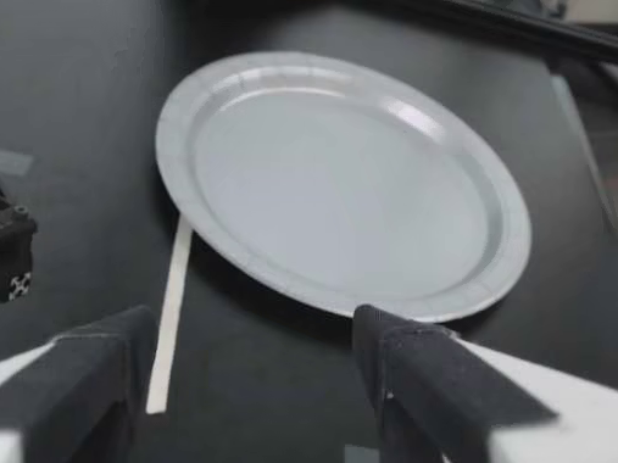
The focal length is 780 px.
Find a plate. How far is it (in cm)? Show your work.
Location: (338, 184)
Opposite edges: (162, 110), (524, 265)
Span in pixels = sqrt((524 - 162)**2 + (265 - 110)**2) = 394 px
Real span ~ 25.7 cm
Distance from the camera = focal length * real span / span in pixels = 780 * 25.7 / 394 = 50.9 cm
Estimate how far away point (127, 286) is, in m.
0.43
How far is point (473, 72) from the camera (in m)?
0.68
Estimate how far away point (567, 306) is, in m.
0.51
